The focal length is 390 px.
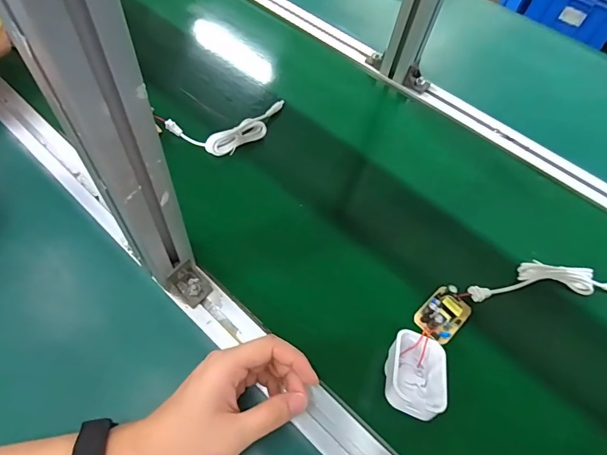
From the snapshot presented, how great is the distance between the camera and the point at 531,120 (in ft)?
2.06

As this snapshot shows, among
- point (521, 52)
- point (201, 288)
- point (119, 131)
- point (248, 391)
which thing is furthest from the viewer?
point (521, 52)

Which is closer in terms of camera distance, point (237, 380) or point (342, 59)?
point (237, 380)

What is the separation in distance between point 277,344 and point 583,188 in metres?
0.48

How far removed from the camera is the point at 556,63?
1.936 feet

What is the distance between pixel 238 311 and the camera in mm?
392

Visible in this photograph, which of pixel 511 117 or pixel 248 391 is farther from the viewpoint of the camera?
pixel 511 117

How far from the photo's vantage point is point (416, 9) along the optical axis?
20.00 inches

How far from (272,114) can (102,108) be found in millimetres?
360

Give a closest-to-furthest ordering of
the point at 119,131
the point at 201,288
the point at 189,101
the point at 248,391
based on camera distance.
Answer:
the point at 119,131, the point at 248,391, the point at 201,288, the point at 189,101

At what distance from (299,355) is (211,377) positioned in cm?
6.9

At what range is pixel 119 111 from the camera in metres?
0.20

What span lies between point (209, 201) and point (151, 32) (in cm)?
23.7

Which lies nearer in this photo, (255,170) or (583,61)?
(255,170)

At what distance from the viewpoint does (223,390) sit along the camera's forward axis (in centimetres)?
29.2

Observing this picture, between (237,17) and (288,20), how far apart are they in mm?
92

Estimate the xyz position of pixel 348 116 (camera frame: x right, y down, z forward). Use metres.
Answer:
(0.076, -0.194, 0.681)

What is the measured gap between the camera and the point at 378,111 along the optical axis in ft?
2.21

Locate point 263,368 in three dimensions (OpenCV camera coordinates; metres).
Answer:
(-0.036, 0.122, 0.343)

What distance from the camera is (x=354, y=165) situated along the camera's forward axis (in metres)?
0.55

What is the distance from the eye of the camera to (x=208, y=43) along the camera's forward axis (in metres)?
0.57

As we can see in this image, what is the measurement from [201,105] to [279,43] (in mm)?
181

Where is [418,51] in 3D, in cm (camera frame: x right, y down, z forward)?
(16.3, -25.2, 56.2)
